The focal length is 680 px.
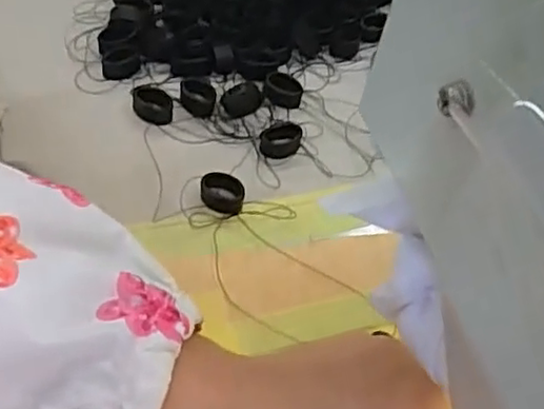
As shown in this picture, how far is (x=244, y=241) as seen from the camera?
299mm

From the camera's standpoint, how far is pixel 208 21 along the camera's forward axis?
14.44 inches

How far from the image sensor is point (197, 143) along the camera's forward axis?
0.328 meters

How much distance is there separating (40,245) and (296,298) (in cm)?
11.3

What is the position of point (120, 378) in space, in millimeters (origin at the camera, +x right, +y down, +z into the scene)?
(-43, 50, 195)

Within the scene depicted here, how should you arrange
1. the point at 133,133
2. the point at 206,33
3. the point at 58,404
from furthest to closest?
the point at 206,33 → the point at 133,133 → the point at 58,404

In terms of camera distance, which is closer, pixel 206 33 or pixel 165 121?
pixel 165 121

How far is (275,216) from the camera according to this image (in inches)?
11.96

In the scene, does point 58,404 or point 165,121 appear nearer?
point 58,404

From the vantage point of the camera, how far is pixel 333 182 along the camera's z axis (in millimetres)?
326

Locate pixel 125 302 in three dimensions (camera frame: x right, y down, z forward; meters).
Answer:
(-0.045, 0.030, 0.212)

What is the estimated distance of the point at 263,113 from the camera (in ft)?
1.112

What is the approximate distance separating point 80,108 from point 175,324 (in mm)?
157

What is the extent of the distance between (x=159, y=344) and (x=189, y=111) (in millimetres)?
158

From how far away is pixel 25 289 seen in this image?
0.193 meters

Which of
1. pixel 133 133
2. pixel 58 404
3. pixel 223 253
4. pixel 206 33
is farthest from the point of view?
pixel 206 33

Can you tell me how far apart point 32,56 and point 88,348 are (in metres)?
0.202

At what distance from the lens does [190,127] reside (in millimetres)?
333

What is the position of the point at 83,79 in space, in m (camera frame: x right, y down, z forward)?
(-0.095, -0.063, 0.345)

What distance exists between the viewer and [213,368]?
21.4 centimetres
